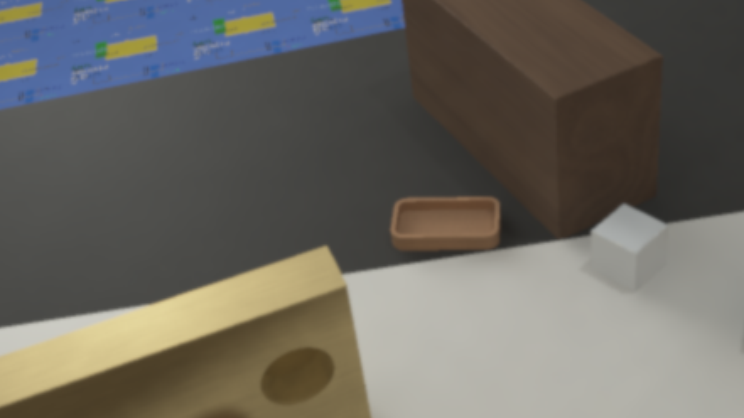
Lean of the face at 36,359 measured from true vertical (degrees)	90
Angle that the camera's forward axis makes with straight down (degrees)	50
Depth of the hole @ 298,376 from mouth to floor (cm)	2
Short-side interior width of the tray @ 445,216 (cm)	3
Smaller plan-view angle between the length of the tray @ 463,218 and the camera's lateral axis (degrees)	7
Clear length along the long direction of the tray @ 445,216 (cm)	6
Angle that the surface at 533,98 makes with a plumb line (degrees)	0
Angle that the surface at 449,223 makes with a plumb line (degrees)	90
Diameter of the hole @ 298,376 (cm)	4
